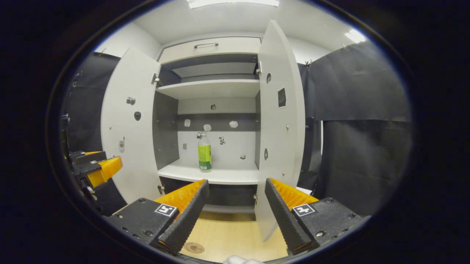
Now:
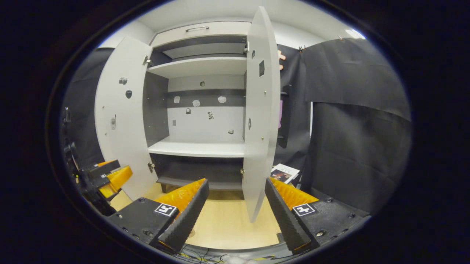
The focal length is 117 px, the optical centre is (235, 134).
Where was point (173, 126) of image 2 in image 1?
[184, 149]
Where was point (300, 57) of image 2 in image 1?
[308, 73]
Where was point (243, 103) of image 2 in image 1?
[256, 127]
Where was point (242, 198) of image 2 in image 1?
[254, 219]
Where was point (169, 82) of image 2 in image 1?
[178, 104]
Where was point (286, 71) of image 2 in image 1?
hidden
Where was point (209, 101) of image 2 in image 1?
[220, 126]
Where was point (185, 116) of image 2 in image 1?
[196, 140]
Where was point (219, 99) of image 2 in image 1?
[231, 123]
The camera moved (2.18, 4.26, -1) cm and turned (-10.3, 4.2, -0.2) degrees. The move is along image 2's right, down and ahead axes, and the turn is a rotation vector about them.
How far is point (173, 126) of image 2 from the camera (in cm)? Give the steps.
Same point in image 1: (184, 149)
Lens distortion: too large to triangulate
Depth ≈ 69.7 cm
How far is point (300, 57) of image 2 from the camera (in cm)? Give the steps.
Same point in image 1: (308, 73)
Lens distortion: too large to triangulate
Depth ≈ 81.3 cm
